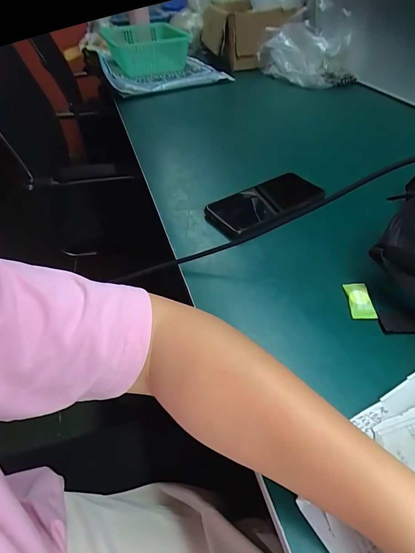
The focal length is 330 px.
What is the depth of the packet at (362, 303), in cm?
34.7
